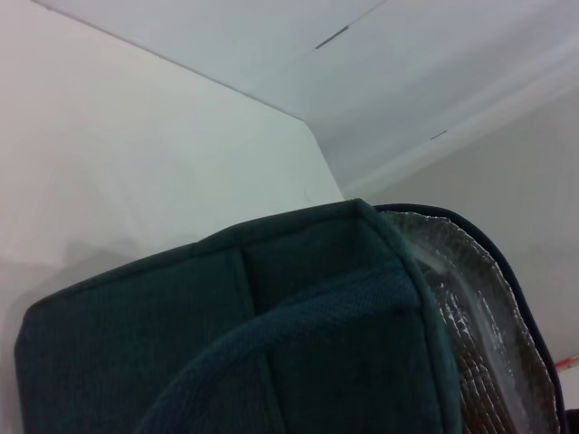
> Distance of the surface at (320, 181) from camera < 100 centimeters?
yes
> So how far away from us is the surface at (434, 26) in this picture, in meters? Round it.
0.70 meters
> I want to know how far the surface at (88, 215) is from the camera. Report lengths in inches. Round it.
14 inches
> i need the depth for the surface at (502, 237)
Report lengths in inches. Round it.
58 inches
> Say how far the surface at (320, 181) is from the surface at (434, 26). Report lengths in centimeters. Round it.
25 centimeters
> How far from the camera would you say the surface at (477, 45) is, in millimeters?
819 millimeters
